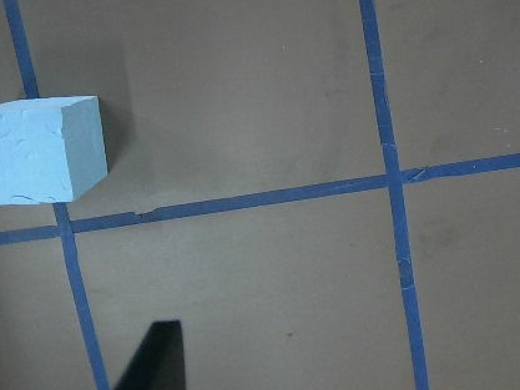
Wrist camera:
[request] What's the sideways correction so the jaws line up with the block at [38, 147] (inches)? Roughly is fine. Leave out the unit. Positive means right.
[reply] -7
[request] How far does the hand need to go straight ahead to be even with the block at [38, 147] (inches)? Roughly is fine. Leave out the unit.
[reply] 8
